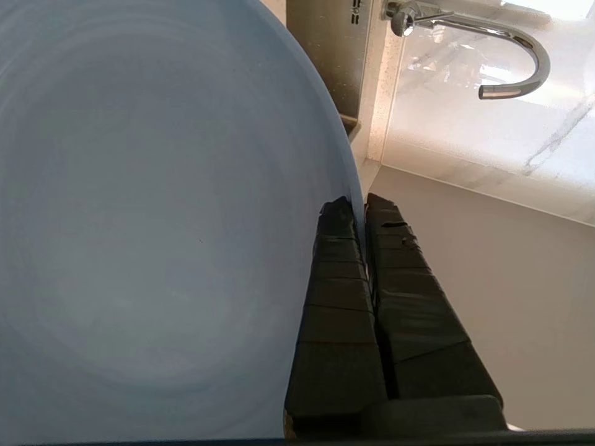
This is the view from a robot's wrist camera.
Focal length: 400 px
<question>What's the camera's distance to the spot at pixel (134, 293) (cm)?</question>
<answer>15.6 cm</answer>
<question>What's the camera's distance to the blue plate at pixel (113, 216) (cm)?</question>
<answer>15.3 cm</answer>
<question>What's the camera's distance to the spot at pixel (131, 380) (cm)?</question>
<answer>15.5 cm</answer>
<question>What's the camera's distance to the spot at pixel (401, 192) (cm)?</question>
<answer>65.2 cm</answer>
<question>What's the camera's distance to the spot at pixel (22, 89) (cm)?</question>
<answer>14.1 cm</answer>
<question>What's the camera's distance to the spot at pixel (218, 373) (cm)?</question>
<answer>14.9 cm</answer>
